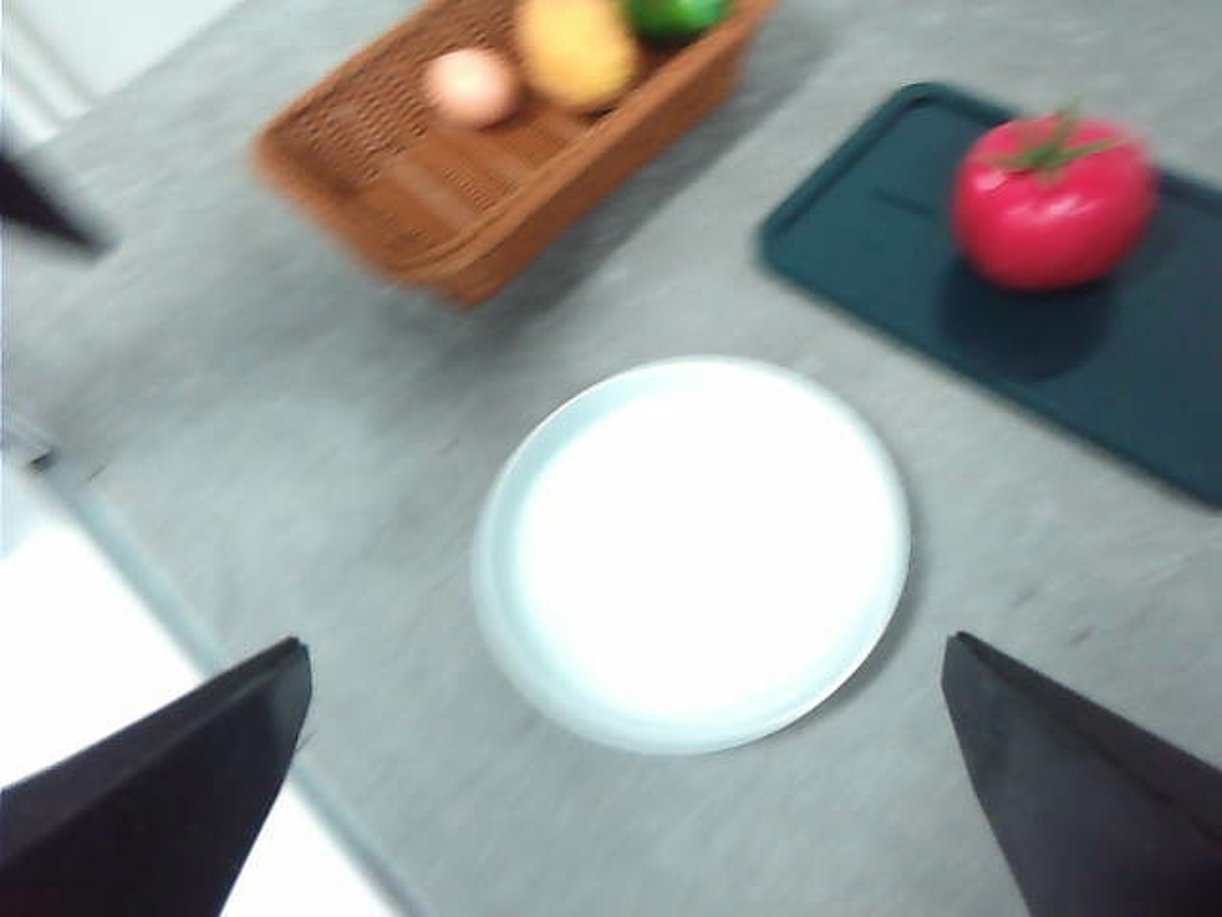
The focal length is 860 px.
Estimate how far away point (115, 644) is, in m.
0.431
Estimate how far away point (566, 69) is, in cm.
50.2
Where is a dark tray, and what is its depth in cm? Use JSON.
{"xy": [1114, 358], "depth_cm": 39.1}
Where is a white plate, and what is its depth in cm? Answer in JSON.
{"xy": [694, 533], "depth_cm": 39.1}
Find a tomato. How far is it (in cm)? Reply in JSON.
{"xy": [1058, 190], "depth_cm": 37.0}
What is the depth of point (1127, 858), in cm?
8.4
